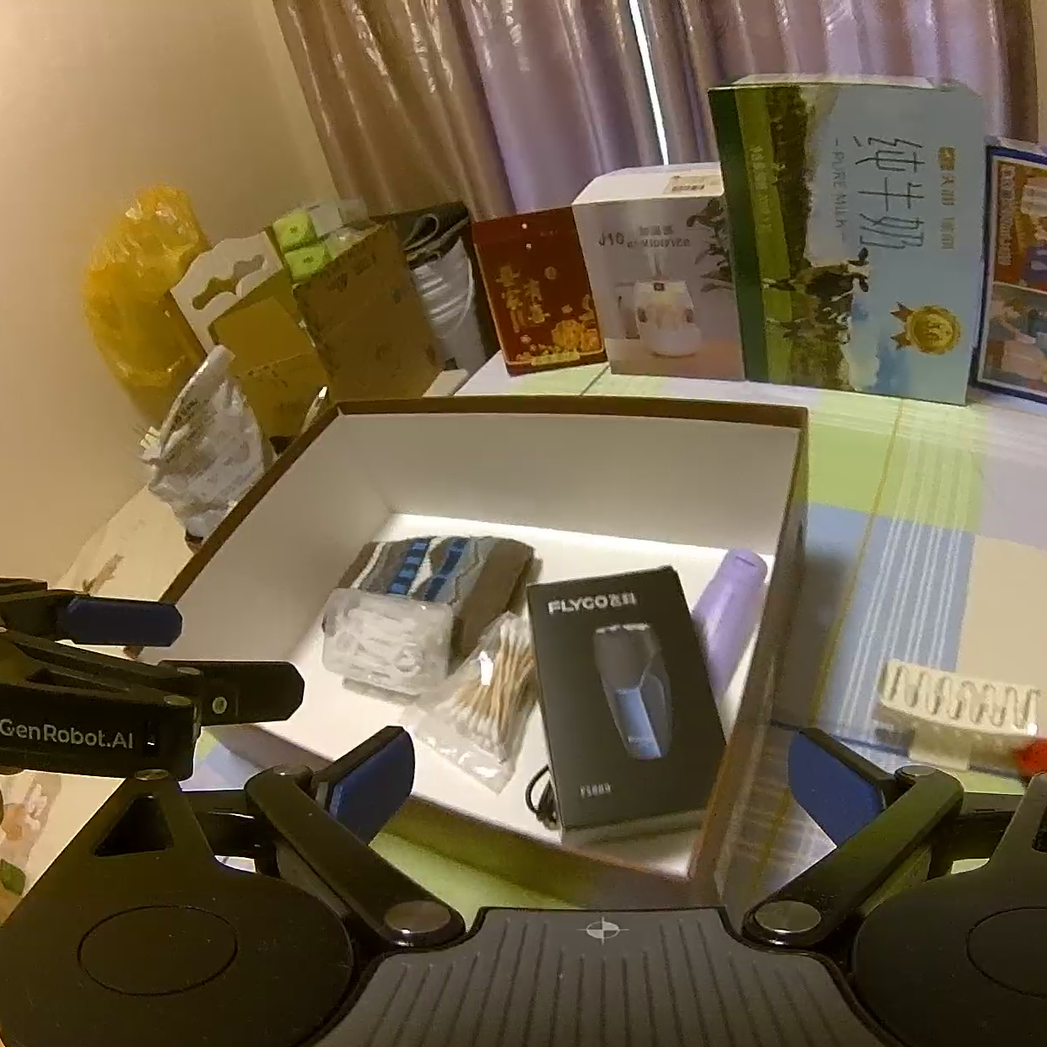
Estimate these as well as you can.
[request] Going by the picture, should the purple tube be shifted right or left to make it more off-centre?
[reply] right
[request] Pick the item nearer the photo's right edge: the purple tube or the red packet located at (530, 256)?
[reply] the purple tube
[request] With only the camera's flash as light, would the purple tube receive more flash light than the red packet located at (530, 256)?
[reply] yes
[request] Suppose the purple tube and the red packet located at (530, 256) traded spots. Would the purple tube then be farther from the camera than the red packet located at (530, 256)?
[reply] yes
